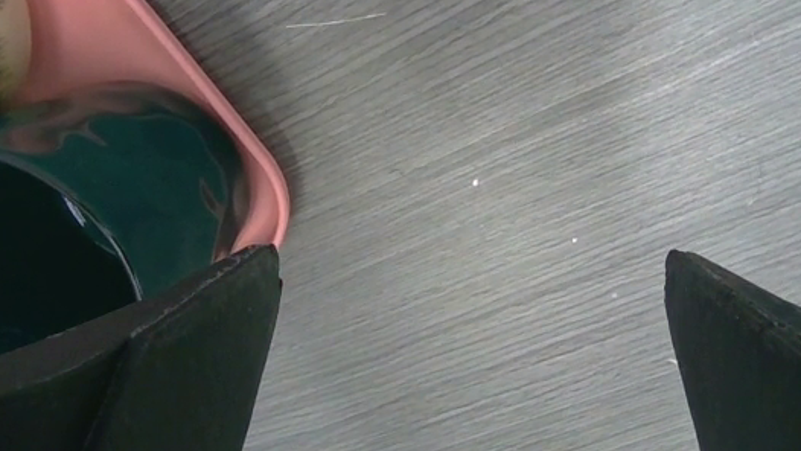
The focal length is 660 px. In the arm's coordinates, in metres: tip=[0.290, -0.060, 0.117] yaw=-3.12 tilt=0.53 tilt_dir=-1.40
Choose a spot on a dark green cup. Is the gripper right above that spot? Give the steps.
Dark green cup: pixel (35, 218)
Where the gripper would land: (497, 134)
Gap right in the picture ≈ -0.173 m
Gap up in the picture ≈ -0.030 m
Picture right, in the arm's axes = (cos(yaw), sin(yaw)) = (cos(-3.12), sin(-3.12)) = (-1.000, -0.022)
Picture up, in the arm's axes = (-sin(yaw), cos(yaw)) = (0.022, -1.000)
Move = gap right · picture right + gap up · picture up = -0.173 · (-1.000, -0.022) + (-0.030) · (0.022, -1.000) = (0.172, 0.034) m
Target = tip + move = (0.290, -0.060) + (0.172, 0.034) = (0.462, -0.026) m
Length of the move = √(0.172² + 0.034²) = 0.175 m
Lined up (within 0.02 m)? 0.175 ≥ 0.02, so no
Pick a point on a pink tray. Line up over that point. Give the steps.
Pink tray: pixel (102, 38)
Where the gripper would land: (497, 134)
Gap right in the picture ≈ -0.147 m
Gap up in the picture ≈ 0.034 m
Picture right, in the arm's axes = (cos(yaw), sin(yaw)) = (cos(-3.12), sin(-3.12)) = (-1.000, -0.022)
Picture up, in the arm's axes = (-sin(yaw), cos(yaw)) = (0.022, -1.000)
Move = gap right · picture right + gap up · picture up = -0.147 · (-1.000, -0.022) + 0.034 · (0.022, -1.000) = (0.148, -0.031) m
Target = tip + move = (0.290, -0.060) + (0.148, -0.031) = (0.438, -0.091) m
Length of the move = √(0.148² + (-0.031)²) = 0.151 m
Already lined up (within 0.02 m)? 0.151 ≥ 0.02, so no
